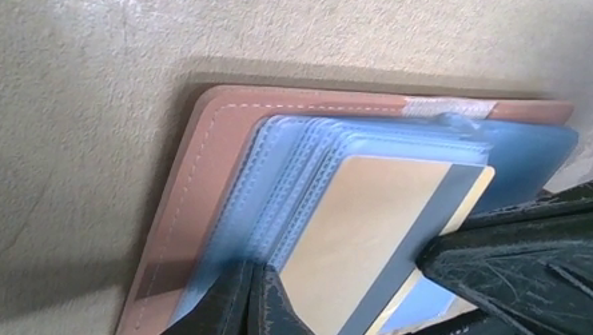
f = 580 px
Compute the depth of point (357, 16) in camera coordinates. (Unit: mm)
Looks like 131mm.
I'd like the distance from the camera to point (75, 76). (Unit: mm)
Somewhere near 99mm.
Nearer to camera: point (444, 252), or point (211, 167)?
Point (211, 167).
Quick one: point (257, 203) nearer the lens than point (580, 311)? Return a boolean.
true
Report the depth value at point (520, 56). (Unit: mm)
Close to 184mm.
